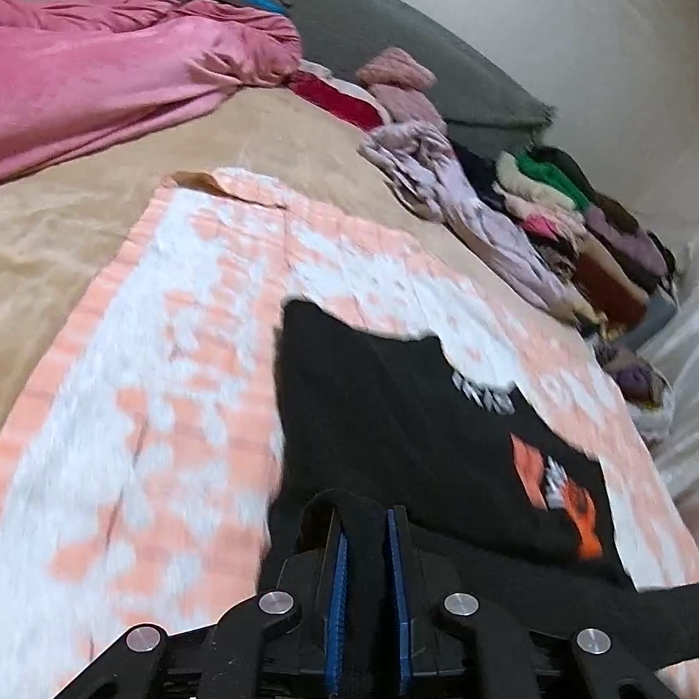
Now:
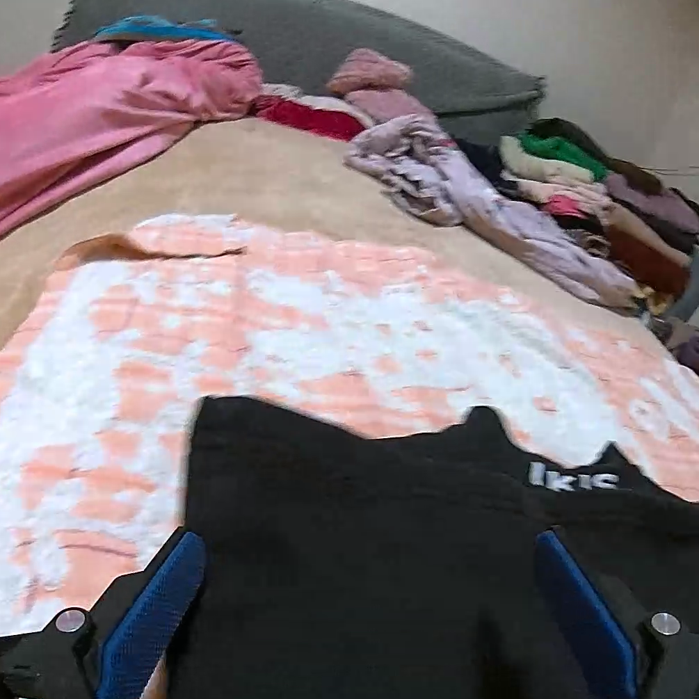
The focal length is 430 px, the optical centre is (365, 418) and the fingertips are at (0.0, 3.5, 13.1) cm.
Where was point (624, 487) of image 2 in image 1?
[517, 412]
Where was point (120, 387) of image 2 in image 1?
[220, 269]
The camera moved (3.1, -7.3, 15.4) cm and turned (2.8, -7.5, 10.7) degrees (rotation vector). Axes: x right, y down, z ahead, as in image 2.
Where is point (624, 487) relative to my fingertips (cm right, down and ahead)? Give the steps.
Match in image 1: (517, 412)
Lens distortion: too large to triangulate
Depth ≈ 27.1 cm
Right of the camera ≈ 19.0 cm
Down from the camera ≈ 5.1 cm
From the fingertips = (right, down, depth) − fingertips = (19.0, 5.1, 27.1) − (0.0, 3.5, 13.1) = (19.0, 1.6, 14.0) cm
If I closed now, would that point be between the fingertips? no
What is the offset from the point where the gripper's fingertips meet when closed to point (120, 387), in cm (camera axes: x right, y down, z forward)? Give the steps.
Match in image 1: (220, 269)
Lens distortion: significant, but it mostly cancels in the depth
Corrected for the turn = (220, 269) rotated by (-2.8, 7.5, -10.7) degrees = (260, 320)
Shift in x = 260 − 120 = 140 px
Pixels from centre = 260 − 365 = -105 px
Depth = (focal length × move right − pixels from centre × move ahead) / shift = (430 × 3.1 − (-105) × 15.4) / 140 = (1333 − (-1617)) / 140 = 2950 / 140 = 21.1 cm
Right of the camera ≈ -13.6 cm
Down from the camera ≈ -1.7 cm
From the fingertips = (right, down, depth) − fingertips = (-13.6, -1.7, 21.1) − (0.0, 3.5, 13.1) = (-13.6, -5.2, 8.0) cm
If I closed now, would that point be between the fingertips? no
